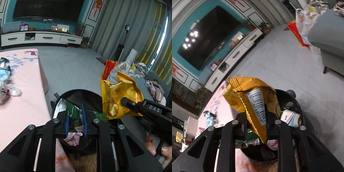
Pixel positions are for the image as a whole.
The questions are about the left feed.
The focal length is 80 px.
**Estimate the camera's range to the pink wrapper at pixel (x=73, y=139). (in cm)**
27.2 centimetres.

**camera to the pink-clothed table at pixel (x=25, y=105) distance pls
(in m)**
0.177 metres.

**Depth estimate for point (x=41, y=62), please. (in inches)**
41.3 inches.

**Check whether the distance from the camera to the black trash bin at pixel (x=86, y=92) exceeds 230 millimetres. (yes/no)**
Yes.

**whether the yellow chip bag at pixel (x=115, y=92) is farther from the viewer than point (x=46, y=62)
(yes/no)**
No.

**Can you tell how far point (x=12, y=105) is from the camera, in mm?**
155 millimetres.

